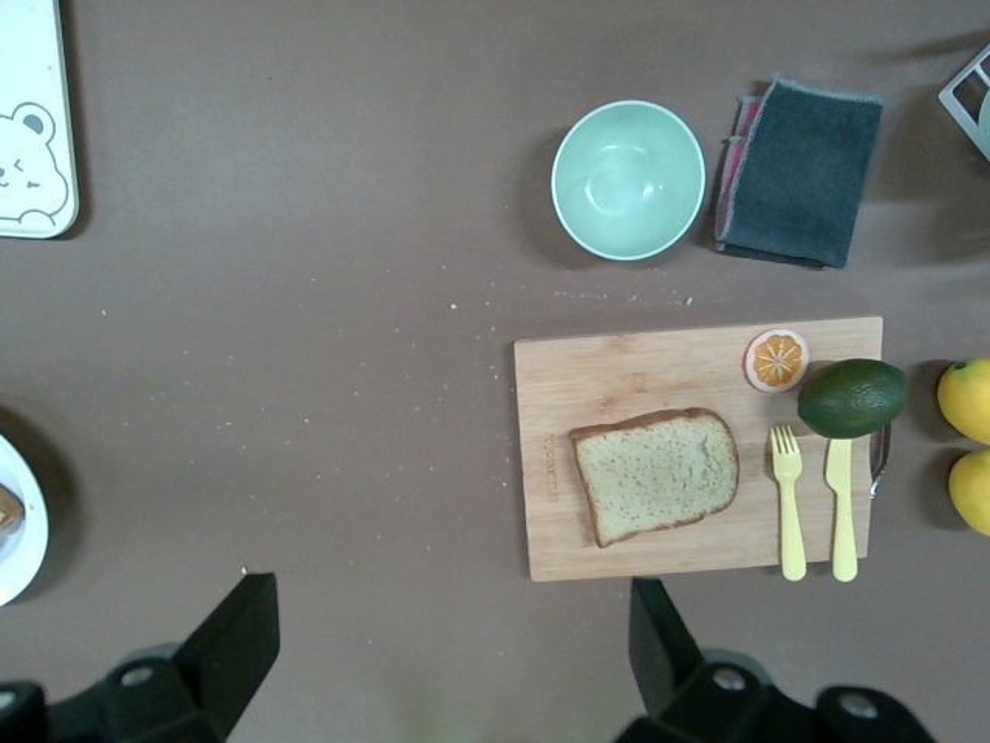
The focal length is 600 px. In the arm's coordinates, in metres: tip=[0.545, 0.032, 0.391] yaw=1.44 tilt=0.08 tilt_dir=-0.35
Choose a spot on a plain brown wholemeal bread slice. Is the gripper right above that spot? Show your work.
Plain brown wholemeal bread slice: at (658, 471)
Going straight down, the gripper lands at: (489, 356)
Error right in the picture ≈ 0.152 m
Error up in the picture ≈ -0.103 m
Picture right, in the arm's axes = (cos(yaw), sin(yaw)) = (cos(1.44), sin(1.44)) = (0.130, 0.991)
Picture up, in the arm's axes = (-sin(yaw), cos(yaw)) = (-0.991, 0.130)
Move = error right × picture right + error up × picture up = 0.152 × (0.130, 0.991) + (-0.103) × (-0.991, 0.130) = (0.122, 0.137) m
Goal = tip + move = (0.545, 0.032) + (0.122, 0.137) = (0.667, 0.169) m
Distance to move = √(0.122² + 0.137²) = 0.183 m
Lined up (within 0.02 m)? 0.183 ≥ 0.02, so no
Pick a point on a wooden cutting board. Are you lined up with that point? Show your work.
Wooden cutting board: at (590, 380)
Going straight down, the gripper lands at: (489, 356)
Error right in the picture ≈ 0.091 m
Error up in the picture ≈ -0.021 m
Picture right, in the arm's axes = (cos(yaw), sin(yaw)) = (cos(1.44), sin(1.44)) = (0.130, 0.991)
Picture up, in the arm's axes = (-sin(yaw), cos(yaw)) = (-0.991, 0.130)
Move = error right × picture right + error up × picture up = 0.091 × (0.130, 0.991) + (-0.021) × (-0.991, 0.130) = (0.033, 0.087) m
Goal = tip + move = (0.545, 0.032) + (0.033, 0.087) = (0.578, 0.119) m
Distance to move = √(0.033² + 0.087²) = 0.093 m
Lined up (within 0.02 m)? 0.093 ≥ 0.02, so no
